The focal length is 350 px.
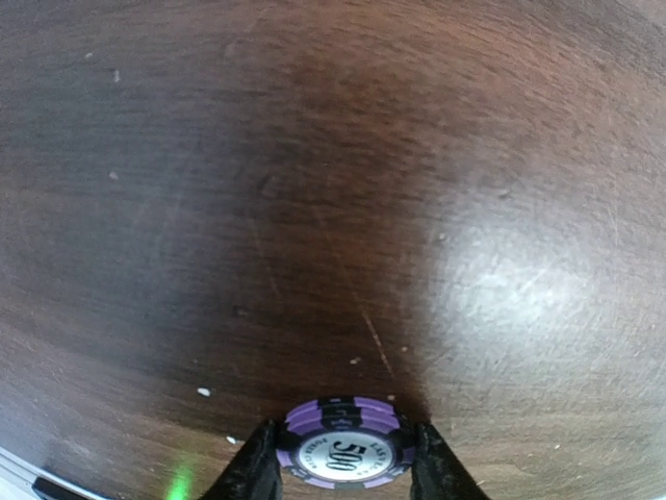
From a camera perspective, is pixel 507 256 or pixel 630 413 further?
pixel 630 413

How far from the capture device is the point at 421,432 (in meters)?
0.083

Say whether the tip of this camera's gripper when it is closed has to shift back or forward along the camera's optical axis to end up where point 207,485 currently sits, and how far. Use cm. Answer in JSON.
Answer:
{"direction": "forward", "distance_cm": 1.9}

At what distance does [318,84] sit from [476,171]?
3.2 cm

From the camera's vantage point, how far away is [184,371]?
83mm

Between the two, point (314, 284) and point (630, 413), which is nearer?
point (314, 284)

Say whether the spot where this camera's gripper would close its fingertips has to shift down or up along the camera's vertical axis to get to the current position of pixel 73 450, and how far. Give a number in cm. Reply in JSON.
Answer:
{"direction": "down", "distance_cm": 3.5}

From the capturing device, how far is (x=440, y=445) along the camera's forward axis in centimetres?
7.6

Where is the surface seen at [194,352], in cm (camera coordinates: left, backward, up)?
(3.7, -8.0, -2.3)

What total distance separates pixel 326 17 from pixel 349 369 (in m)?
0.074

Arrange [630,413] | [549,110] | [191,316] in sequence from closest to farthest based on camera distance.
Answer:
[549,110] < [191,316] < [630,413]

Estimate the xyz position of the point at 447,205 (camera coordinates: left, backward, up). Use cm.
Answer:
(-2.0, -6.3, 1.0)

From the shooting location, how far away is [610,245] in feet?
0.215

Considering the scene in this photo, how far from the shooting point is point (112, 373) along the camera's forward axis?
8.6cm

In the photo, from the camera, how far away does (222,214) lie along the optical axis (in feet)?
0.211

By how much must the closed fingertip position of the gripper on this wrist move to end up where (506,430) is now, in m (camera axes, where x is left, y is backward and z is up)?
(-0.051, -0.001, -0.001)

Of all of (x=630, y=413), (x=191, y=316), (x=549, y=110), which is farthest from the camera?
(x=630, y=413)

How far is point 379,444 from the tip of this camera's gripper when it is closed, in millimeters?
16

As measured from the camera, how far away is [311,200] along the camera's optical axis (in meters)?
0.063

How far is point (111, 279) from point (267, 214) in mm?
44

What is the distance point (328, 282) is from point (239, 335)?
2.5 cm

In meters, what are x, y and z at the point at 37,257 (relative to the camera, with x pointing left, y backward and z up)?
(0.081, -0.069, 0.001)

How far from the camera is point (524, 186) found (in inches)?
2.40

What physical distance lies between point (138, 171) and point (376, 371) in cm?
6.9

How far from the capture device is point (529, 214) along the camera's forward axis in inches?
2.49

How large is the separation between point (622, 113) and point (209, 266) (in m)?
0.093

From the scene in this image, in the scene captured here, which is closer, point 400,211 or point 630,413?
point 400,211
